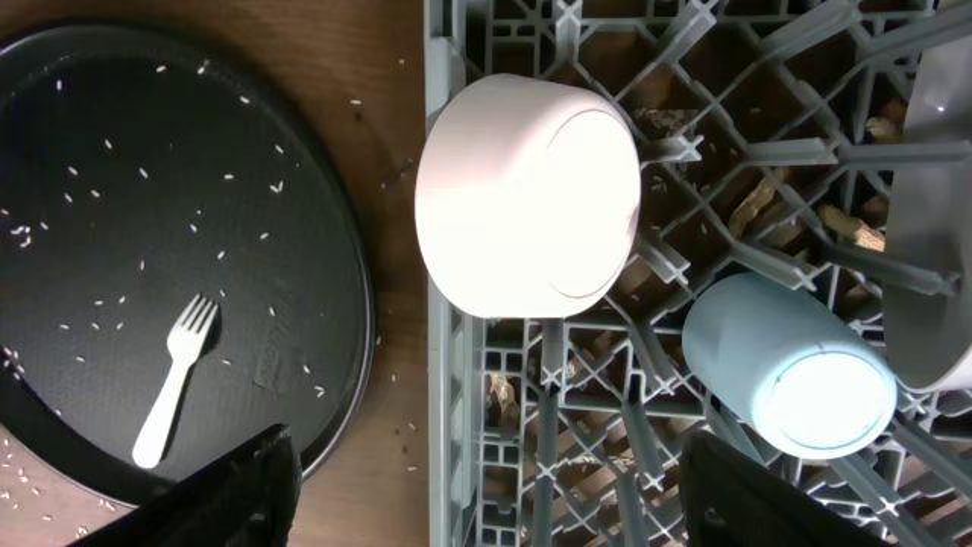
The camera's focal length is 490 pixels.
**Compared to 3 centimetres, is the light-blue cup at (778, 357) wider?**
yep

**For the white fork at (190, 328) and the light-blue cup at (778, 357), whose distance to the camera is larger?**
white fork

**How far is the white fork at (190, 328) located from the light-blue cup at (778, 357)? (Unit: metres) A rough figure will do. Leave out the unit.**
0.37

